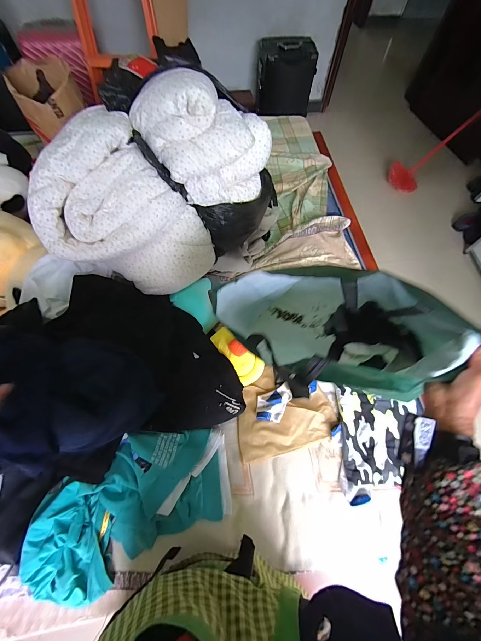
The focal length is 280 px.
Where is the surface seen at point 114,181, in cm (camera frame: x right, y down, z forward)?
(-27.5, -30.4, 60.4)

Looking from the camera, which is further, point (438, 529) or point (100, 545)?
point (100, 545)

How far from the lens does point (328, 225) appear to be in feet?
3.445

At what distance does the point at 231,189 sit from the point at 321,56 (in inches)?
77.01

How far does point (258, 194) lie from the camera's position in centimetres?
72.3

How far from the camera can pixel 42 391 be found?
0.520 meters

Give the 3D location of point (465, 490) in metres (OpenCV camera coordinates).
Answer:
(0.256, 0.194, 0.314)

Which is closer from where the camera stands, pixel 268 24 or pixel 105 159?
pixel 105 159

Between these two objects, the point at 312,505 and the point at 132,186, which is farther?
the point at 312,505

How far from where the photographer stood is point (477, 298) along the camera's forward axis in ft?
4.972

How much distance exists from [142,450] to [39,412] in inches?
10.05

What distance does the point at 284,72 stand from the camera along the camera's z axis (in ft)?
5.629

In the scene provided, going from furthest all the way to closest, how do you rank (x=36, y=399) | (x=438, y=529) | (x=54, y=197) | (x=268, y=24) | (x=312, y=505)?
(x=268, y=24) → (x=312, y=505) → (x=54, y=197) → (x=36, y=399) → (x=438, y=529)

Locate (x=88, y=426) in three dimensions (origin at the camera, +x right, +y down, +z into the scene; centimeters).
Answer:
(-29.9, 20.9, 54.5)

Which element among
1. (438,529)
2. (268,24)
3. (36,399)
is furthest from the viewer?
(268,24)

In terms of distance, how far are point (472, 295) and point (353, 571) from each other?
156.2 cm

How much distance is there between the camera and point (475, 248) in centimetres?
156.4

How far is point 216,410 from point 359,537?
44.6cm

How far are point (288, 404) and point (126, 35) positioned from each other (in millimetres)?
2358

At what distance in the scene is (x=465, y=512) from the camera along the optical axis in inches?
12.13

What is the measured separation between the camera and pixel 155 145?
0.617 m

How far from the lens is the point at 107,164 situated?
23.99 inches

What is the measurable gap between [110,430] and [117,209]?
1.600ft
